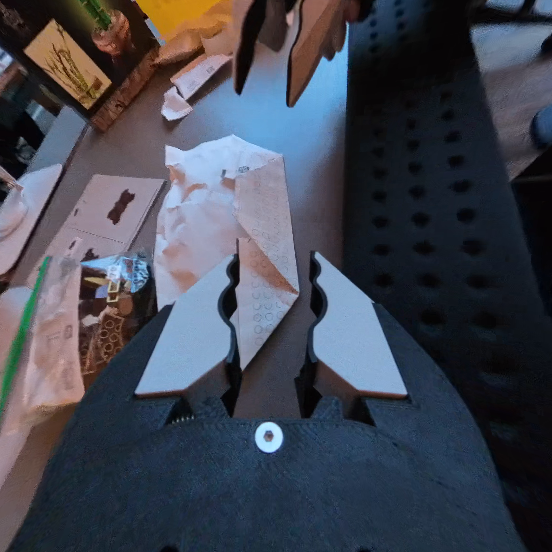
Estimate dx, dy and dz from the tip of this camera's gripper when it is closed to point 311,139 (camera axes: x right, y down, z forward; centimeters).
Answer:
(3.7, -12.5, 8.4)

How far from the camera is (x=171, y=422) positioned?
0.189 feet

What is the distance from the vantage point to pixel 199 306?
0.303 ft

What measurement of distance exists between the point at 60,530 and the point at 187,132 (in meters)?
0.387

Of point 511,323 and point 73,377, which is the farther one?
point 73,377

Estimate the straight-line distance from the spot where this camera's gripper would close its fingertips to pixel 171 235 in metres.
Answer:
0.111

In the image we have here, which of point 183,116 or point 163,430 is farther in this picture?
point 183,116

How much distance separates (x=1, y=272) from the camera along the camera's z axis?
0.370 metres

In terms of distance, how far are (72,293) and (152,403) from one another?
0.196 metres

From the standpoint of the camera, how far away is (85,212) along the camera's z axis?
0.347 m

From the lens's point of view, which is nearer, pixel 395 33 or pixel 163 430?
pixel 163 430

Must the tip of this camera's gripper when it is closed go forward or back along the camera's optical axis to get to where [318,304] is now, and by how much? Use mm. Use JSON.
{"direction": "back", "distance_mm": 49}

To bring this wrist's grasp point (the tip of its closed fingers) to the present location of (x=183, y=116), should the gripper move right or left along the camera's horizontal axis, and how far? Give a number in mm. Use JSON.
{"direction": "left", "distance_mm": 137}

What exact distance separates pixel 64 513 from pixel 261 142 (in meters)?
0.294

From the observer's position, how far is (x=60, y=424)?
0.737ft

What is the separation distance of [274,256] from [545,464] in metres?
0.172

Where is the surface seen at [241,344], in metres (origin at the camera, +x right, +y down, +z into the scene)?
(-0.026, 0.051, 0.172)

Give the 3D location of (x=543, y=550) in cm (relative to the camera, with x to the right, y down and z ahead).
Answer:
(10.2, 10.5, 8.8)

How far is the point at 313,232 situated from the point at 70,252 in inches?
13.41

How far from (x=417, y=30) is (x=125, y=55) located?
0.455m

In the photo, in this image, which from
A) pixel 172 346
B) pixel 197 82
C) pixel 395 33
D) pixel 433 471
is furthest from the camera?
pixel 197 82

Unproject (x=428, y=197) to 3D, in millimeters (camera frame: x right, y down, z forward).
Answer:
(100, -52, 152)

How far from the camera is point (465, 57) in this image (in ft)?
0.596

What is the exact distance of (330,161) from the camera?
0.715 feet

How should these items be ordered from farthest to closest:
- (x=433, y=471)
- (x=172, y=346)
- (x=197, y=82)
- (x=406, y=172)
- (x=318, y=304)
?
(x=197, y=82) > (x=406, y=172) > (x=318, y=304) > (x=172, y=346) > (x=433, y=471)

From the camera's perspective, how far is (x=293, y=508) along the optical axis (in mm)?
41

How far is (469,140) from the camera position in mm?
156
